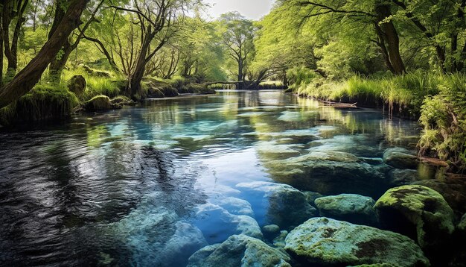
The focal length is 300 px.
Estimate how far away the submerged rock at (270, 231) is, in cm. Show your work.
Opposite edges: (261, 230), (280, 230)
True size ≈ 20.5 cm
Size in pixels = 280 - 261 = 19 px
Depth = focal length * true size / size in pixels = 300 * 20.5 / 19 = 323.7 cm
